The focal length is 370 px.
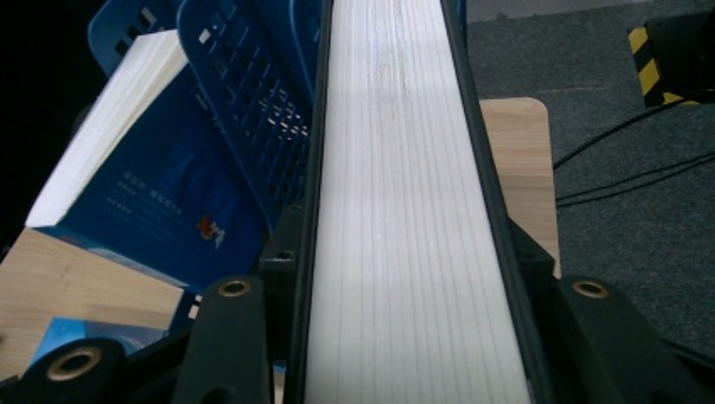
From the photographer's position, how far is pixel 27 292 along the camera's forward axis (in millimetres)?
534

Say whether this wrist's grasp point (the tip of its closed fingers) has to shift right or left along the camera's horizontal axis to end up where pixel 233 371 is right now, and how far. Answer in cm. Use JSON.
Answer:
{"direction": "left", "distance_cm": 2.7}

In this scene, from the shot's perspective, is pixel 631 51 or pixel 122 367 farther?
pixel 631 51

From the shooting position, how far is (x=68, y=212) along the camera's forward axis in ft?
0.689

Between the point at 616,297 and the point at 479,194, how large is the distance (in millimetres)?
31

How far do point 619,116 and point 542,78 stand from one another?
0.856 feet

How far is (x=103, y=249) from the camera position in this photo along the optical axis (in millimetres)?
237

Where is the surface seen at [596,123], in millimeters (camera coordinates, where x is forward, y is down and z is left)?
(1058, -232, -701)

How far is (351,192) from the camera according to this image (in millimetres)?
80

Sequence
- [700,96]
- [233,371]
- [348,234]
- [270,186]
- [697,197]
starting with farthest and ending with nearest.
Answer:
1. [700,96]
2. [697,197]
3. [270,186]
4. [348,234]
5. [233,371]

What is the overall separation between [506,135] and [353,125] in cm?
39.4

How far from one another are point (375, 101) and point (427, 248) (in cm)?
4.2

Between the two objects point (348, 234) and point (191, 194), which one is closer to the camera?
point (348, 234)

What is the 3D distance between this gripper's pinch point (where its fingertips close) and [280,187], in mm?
250

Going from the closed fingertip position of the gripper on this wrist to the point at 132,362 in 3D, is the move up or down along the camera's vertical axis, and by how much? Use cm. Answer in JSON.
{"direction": "down", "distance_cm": 1.9}

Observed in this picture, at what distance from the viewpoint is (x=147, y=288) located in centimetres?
47.5

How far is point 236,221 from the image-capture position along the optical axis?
1.123 feet

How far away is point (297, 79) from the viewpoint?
1.164 feet

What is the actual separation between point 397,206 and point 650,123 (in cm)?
125.9

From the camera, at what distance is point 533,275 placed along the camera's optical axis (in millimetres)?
76

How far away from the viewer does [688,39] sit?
3.510 ft

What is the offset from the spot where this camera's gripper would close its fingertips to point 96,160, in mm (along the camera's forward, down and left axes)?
(112, -34, 169)

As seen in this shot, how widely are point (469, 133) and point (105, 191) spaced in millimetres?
232

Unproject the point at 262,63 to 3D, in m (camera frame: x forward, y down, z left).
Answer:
(0.314, -0.121, 0.080)

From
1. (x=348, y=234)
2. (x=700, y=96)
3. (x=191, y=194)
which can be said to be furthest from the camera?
(x=700, y=96)

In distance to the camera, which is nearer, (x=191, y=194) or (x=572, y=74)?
(x=191, y=194)

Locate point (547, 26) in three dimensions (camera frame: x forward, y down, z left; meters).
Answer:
(1.287, -0.630, -0.680)
